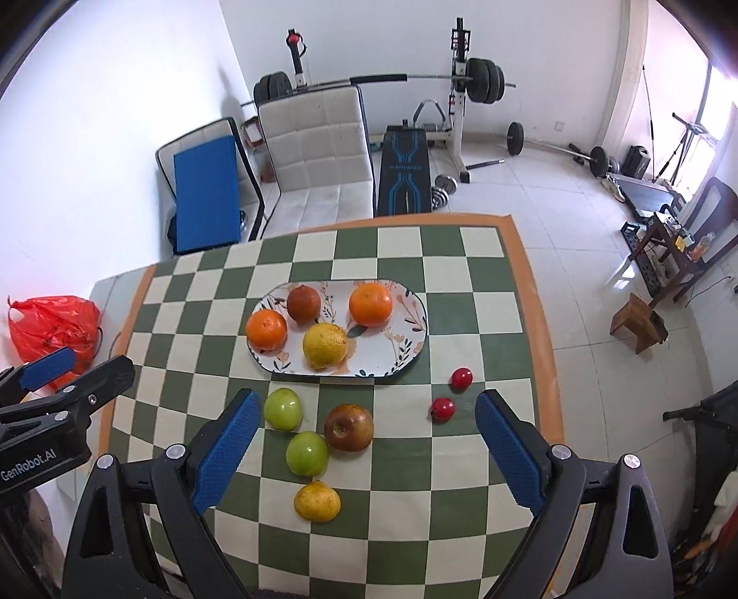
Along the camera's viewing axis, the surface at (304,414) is 387mm out.
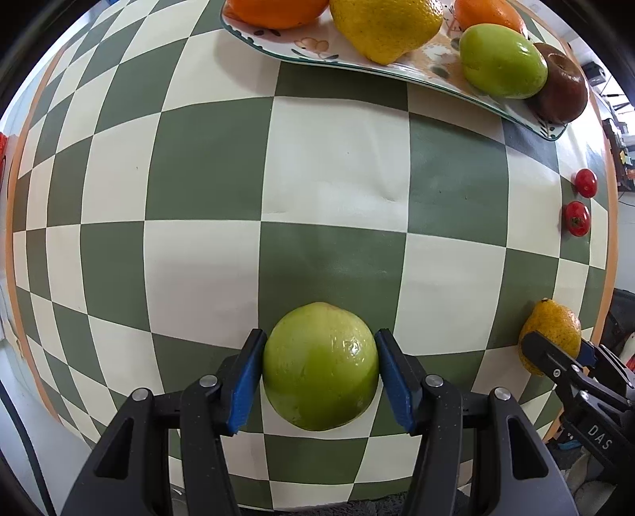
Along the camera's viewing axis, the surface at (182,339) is 133mm out.
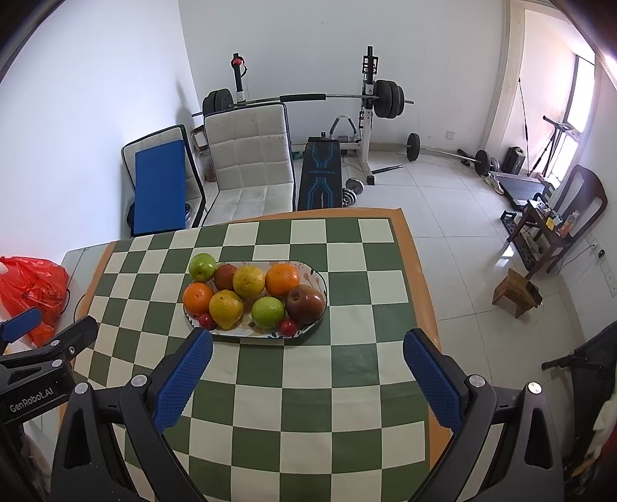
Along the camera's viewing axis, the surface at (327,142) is 1845mm out.
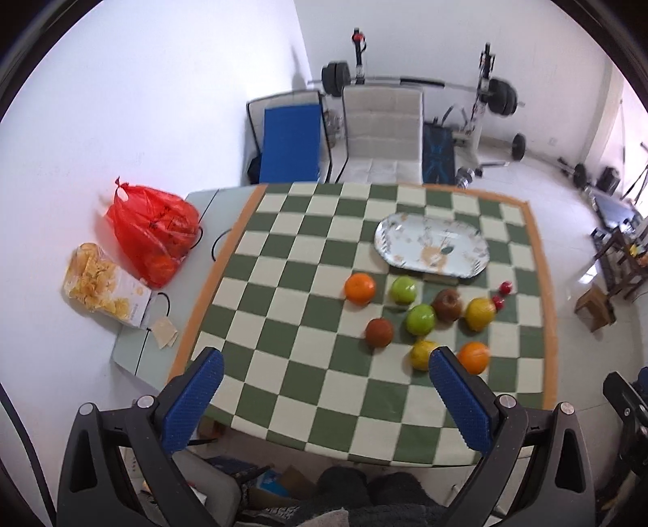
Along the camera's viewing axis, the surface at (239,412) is 432mm out.
